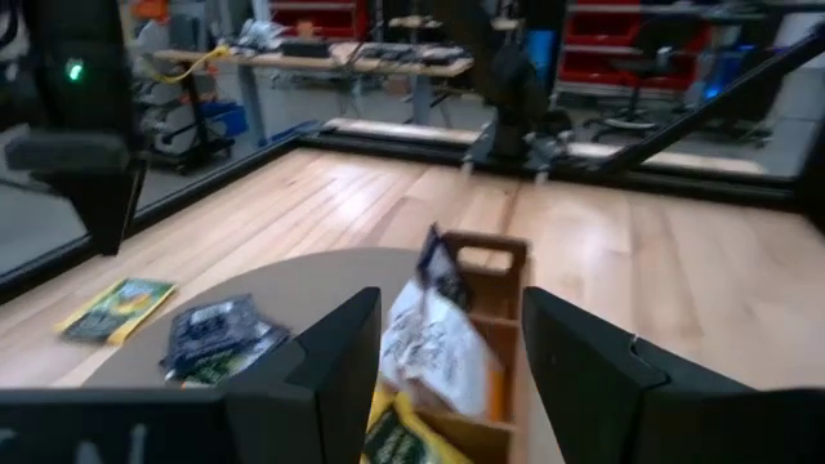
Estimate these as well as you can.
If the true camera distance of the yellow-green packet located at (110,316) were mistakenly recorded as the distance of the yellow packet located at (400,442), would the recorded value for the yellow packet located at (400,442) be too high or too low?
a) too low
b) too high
b
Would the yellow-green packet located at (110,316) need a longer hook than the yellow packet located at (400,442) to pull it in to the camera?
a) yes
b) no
a
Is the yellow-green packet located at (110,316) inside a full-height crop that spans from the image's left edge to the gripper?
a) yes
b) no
a
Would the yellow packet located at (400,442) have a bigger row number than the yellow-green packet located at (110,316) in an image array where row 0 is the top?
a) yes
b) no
a
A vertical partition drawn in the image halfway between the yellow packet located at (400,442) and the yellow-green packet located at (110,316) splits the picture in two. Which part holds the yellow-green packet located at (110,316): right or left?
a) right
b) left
b
